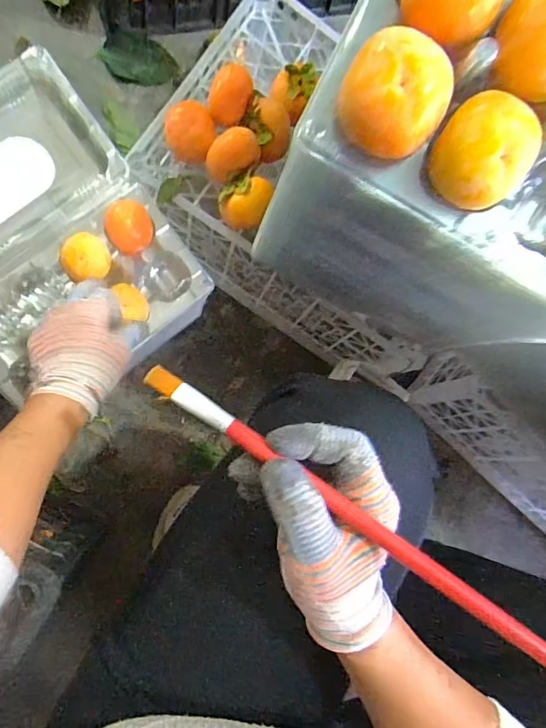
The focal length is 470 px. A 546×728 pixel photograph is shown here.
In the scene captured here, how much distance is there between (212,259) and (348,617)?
0.539 metres

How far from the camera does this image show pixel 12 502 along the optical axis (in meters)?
0.326

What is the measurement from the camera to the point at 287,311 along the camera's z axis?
27.94 inches

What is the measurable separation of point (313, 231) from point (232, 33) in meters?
0.361

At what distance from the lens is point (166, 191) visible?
0.572m

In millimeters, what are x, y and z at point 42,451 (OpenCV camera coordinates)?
(-187, 73, 360)

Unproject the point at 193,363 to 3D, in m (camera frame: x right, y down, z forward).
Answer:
(-0.126, 0.006, 0.724)

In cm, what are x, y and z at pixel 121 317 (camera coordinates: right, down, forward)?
(-16.4, -4.5, 50.1)

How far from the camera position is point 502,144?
26.7cm

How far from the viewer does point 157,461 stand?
26.18 inches

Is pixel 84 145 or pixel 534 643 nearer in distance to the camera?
pixel 534 643

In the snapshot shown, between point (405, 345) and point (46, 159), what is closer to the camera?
point (46, 159)

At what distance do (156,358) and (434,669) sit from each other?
0.548 metres

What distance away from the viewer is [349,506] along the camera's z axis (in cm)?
24.6

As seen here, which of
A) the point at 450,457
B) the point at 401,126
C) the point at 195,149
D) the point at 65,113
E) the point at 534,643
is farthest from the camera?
the point at 450,457

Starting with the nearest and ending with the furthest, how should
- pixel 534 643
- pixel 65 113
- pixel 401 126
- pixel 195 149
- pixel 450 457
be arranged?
pixel 534 643 < pixel 401 126 < pixel 65 113 < pixel 195 149 < pixel 450 457

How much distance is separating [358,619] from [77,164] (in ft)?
1.714

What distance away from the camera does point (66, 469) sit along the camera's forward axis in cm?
64.9

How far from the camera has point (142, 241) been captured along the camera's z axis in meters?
0.526

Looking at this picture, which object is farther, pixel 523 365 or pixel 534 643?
pixel 523 365

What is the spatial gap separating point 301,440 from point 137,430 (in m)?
0.484

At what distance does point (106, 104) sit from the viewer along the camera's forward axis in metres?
0.765

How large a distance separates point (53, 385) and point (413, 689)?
0.361m
